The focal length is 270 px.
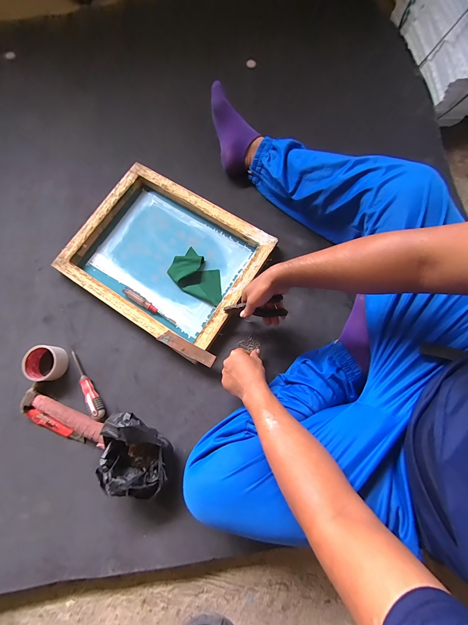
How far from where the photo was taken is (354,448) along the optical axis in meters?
0.43

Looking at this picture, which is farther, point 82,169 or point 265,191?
point 82,169

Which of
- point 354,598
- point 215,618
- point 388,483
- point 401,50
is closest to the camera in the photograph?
point 354,598

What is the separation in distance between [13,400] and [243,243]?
712mm

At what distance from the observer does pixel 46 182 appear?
779mm

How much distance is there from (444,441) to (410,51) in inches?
40.39

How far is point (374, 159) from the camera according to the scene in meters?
0.55

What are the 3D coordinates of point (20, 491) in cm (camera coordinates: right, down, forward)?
(-49.3, 41.2, 61.4)

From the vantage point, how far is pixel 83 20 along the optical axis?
36.89 inches

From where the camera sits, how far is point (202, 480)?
1.545ft

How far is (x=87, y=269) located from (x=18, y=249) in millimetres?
201

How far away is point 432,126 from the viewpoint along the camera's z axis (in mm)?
713

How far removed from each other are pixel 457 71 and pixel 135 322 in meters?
0.98

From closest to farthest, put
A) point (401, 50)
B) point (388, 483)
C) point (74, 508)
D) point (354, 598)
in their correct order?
point (354, 598), point (388, 483), point (74, 508), point (401, 50)

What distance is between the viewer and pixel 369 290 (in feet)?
1.42

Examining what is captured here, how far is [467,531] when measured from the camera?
9.95 inches

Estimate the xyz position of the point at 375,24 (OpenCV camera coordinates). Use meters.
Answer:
(0.445, -0.907, 0.839)

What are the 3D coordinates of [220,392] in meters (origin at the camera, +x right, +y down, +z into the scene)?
(-0.031, 0.191, 0.632)

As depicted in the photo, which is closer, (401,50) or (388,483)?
(388,483)

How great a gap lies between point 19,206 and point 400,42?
3.927 ft

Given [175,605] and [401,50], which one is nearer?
[175,605]

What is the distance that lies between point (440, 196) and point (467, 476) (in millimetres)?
450

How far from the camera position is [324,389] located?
552mm
